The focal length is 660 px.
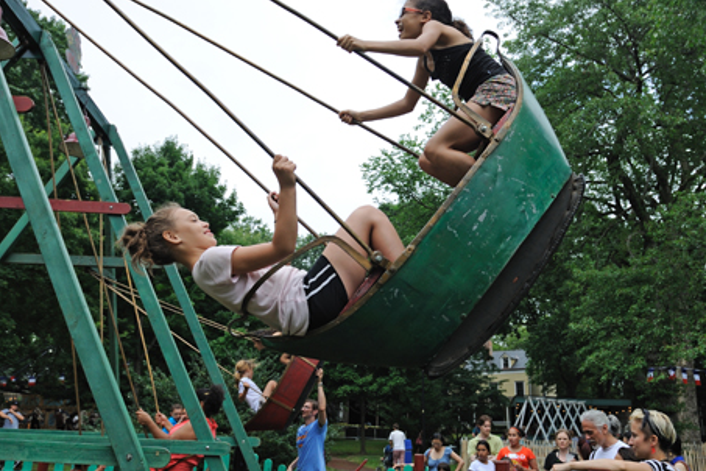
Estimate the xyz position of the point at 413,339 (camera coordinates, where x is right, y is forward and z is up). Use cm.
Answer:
(25, 271, -43)

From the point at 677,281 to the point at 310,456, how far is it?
1264 centimetres

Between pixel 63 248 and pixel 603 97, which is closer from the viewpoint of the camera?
pixel 63 248

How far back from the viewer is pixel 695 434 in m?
16.8

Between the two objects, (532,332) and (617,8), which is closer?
(617,8)

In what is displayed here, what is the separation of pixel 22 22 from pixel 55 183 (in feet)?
4.58

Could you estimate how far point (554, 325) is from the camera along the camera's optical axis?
1064 inches

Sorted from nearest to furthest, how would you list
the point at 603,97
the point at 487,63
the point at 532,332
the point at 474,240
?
the point at 474,240
the point at 487,63
the point at 603,97
the point at 532,332

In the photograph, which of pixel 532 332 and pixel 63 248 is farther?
pixel 532 332

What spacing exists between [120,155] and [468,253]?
4.70 metres

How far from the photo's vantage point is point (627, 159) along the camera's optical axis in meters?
19.1

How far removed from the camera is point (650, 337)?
15.8 m

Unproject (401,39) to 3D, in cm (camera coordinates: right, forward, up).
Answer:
(23, 317, 94)

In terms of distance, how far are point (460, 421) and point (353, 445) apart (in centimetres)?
786

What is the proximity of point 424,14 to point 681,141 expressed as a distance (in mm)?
17731

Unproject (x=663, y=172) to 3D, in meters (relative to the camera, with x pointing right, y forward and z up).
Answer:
(9.33, 19.48, 1.90)

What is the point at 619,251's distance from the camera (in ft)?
65.3

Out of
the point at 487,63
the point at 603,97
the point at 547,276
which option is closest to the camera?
the point at 487,63

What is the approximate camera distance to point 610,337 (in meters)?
16.9

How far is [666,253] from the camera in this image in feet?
52.7

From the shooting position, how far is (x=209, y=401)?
5733 millimetres

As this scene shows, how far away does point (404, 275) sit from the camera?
2.59 meters

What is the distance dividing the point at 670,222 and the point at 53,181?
1481 cm
